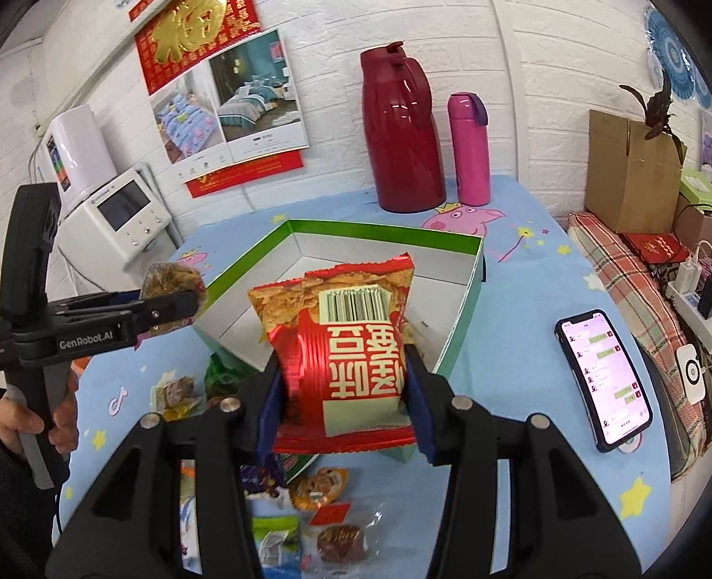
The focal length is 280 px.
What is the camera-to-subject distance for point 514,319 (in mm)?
255

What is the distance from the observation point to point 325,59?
0.414 metres

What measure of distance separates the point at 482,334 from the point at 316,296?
0.668 ft

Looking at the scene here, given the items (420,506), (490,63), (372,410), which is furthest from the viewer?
(490,63)

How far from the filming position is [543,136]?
44.0 cm

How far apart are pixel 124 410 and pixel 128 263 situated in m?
0.473

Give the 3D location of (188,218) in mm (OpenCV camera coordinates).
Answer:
(-512, -214, 719)

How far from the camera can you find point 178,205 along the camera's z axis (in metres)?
0.689

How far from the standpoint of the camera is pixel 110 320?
0.335 ft

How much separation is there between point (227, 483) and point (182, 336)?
0.395 meters

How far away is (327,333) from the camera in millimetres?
99

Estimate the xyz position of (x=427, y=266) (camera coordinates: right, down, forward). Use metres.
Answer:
(0.084, -0.027, 0.320)

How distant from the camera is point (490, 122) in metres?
0.456

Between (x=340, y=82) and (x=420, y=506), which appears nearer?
(x=420, y=506)

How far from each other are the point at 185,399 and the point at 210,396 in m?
0.044

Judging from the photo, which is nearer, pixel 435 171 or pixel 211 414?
pixel 211 414

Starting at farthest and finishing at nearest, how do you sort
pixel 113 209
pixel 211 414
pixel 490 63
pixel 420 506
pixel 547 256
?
1. pixel 113 209
2. pixel 490 63
3. pixel 547 256
4. pixel 420 506
5. pixel 211 414

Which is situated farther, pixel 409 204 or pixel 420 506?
pixel 409 204

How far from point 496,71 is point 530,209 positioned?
0.985ft

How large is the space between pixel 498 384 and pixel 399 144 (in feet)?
1.264

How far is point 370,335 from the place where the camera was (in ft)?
0.331

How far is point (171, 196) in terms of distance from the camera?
668 millimetres

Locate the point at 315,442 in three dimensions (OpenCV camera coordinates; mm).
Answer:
(-16, 63, 101)
